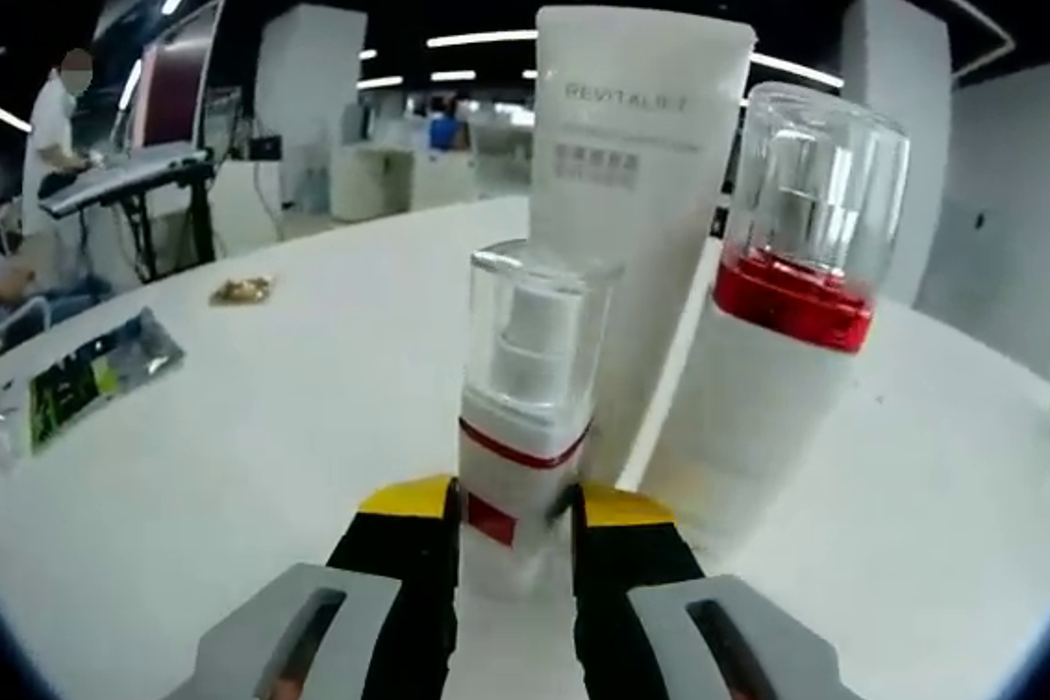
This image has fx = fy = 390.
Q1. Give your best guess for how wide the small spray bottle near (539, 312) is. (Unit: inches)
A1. 1in

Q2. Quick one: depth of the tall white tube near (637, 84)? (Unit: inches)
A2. 3in

